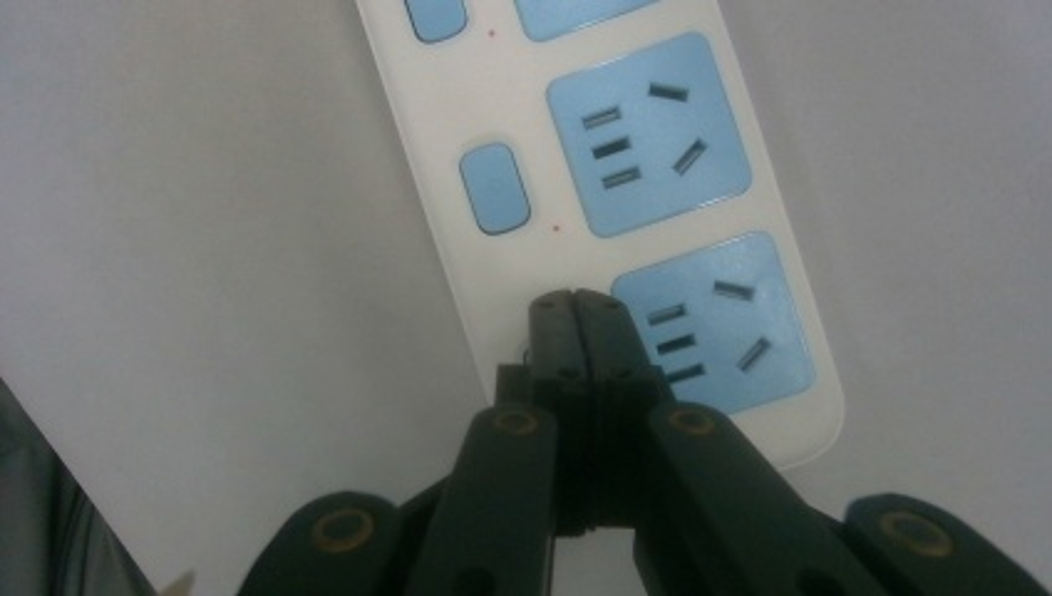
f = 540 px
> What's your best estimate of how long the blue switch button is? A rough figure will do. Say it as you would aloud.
two centimetres
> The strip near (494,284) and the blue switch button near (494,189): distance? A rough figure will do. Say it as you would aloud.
two centimetres
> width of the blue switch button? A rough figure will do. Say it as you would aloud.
one centimetre
